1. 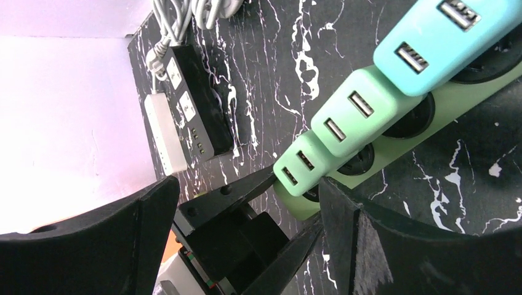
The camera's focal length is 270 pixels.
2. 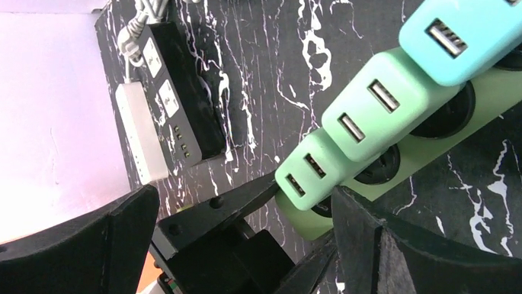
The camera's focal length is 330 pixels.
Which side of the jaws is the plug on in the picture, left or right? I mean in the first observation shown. right
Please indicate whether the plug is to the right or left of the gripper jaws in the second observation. right
